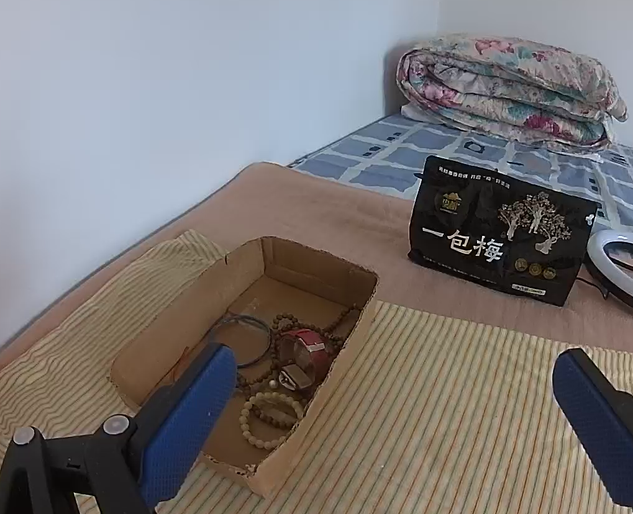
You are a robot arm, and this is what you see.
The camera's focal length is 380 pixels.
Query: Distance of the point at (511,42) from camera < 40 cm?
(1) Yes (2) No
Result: (2) No
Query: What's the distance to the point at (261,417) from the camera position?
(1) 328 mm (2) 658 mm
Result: (1) 328 mm
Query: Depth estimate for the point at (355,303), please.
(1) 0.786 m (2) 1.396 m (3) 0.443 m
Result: (3) 0.443 m
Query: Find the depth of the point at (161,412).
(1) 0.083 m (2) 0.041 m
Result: (1) 0.083 m
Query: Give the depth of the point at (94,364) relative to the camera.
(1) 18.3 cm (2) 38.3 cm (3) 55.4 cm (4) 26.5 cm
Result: (2) 38.3 cm
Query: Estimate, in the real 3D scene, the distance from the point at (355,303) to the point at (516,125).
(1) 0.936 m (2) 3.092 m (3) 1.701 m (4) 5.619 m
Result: (1) 0.936 m
